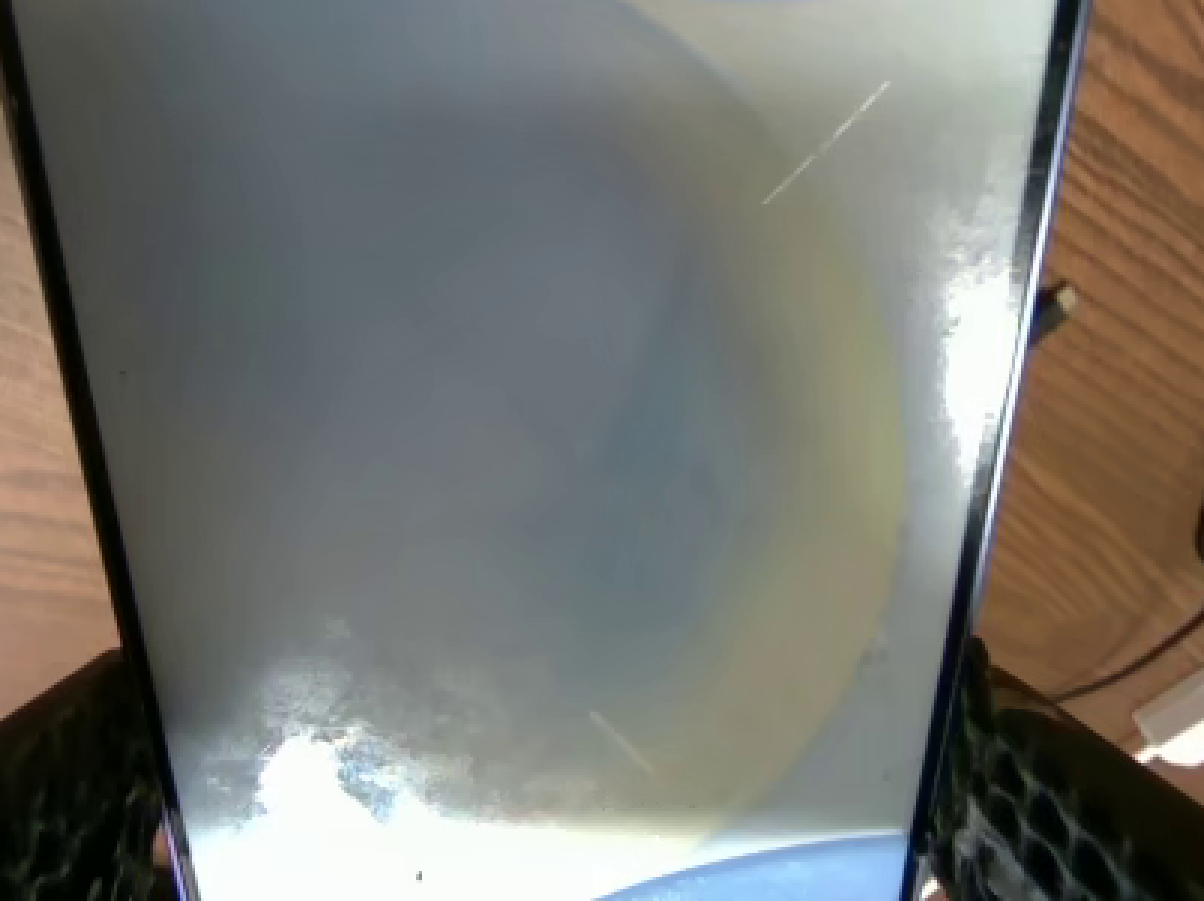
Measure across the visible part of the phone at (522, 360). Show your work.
Actual span ≈ 7.4 cm
Endpoints: (61, 360), (1019, 360)
Span in the image = 1019 - 61 = 958 px
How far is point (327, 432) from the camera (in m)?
0.076
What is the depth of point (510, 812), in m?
0.092
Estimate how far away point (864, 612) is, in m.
0.084
